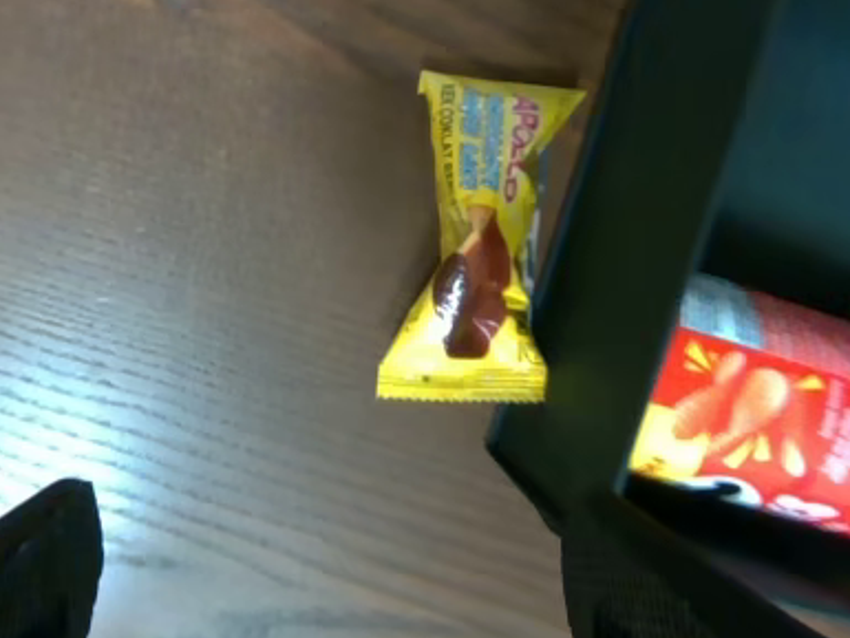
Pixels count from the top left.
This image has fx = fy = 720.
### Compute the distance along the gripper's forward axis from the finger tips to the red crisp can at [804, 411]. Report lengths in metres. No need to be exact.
0.09 m from the fingertips.

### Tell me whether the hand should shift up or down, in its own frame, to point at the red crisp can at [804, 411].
To aim directly at the red crisp can at [804, 411], the end effector must shift, in its own frame, down.

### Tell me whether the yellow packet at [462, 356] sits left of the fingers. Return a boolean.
false

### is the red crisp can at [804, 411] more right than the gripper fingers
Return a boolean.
true

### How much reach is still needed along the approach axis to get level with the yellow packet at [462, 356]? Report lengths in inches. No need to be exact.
5 in from the fingertips.

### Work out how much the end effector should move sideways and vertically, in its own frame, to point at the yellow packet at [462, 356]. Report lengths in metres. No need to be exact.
Shift 0.04 m to the right and 0.05 m down.

